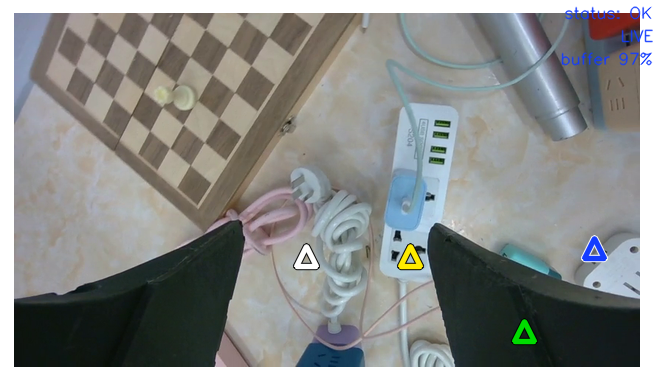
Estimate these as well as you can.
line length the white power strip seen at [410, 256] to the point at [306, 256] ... 116 millimetres
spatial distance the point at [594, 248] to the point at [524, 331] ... 282 millimetres
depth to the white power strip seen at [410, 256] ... 290 millimetres
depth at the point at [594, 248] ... 280 millimetres
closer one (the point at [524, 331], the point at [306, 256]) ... the point at [524, 331]
